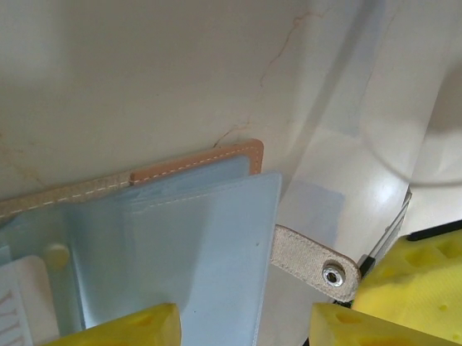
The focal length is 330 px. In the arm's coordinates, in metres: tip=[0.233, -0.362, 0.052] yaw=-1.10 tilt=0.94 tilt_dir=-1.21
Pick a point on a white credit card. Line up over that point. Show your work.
White credit card: pixel (15, 319)
Spot straight below the gripper: (194, 289)
Offset right in the picture ≈ -0.042 m
Offset up in the picture ≈ 0.023 m, ignoring height (the point only appears below the landing spot because of the viewpoint)
Picture right, in the arm's axes = (cos(yaw), sin(yaw)) = (cos(-1.10), sin(-1.10)) = (0.454, -0.891)
Picture up, in the arm's axes = (-sin(yaw), cos(yaw)) = (0.891, 0.454)
Move = offset right * picture right + offset up * picture up = -0.042 * (0.454, -0.891) + 0.023 * (0.891, 0.454) = (0.001, 0.048) m
New position = tip + move = (0.233, -0.362) + (0.001, 0.048) = (0.234, -0.314) m
Length of the move = sqrt(0.001^2 + 0.048^2) = 0.048 m
Lined up before moving (within 0.02 m)? 0.048 >= 0.02, so no
